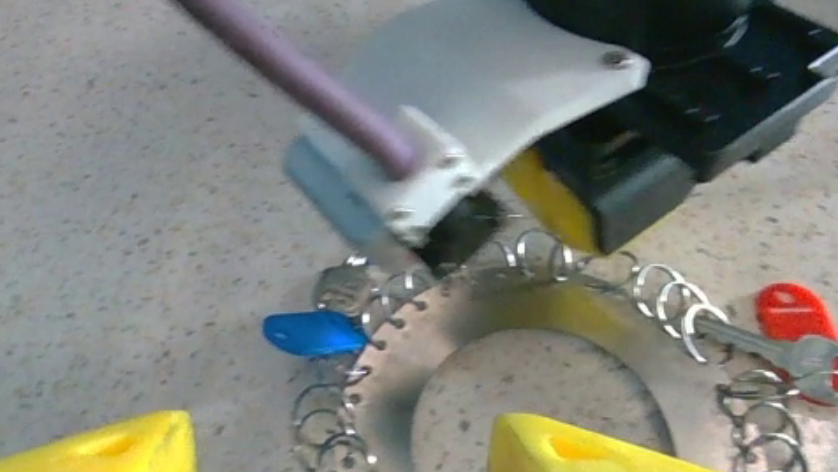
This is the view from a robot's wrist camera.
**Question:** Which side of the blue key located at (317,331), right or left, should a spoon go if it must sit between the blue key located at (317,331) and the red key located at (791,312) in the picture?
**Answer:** right

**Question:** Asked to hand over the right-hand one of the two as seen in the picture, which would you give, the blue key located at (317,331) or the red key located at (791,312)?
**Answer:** the red key

